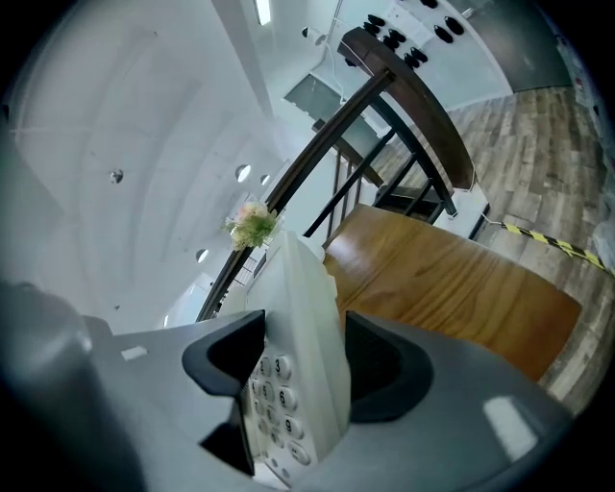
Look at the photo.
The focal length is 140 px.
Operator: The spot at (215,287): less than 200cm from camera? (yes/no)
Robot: Yes
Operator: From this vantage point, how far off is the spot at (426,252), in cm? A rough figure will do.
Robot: 26cm
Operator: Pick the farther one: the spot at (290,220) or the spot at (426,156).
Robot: The spot at (290,220)
